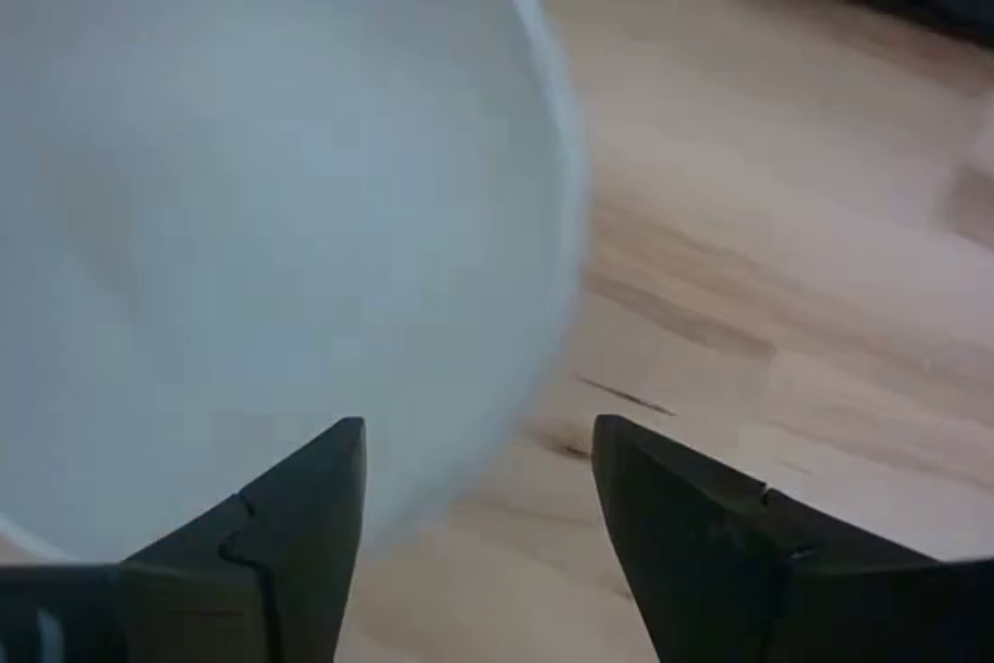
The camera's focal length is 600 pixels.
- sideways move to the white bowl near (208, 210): left by 7.5 cm
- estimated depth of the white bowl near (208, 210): 17.9 cm
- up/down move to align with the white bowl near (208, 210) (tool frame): up by 2.7 cm
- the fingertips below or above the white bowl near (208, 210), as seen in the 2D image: below
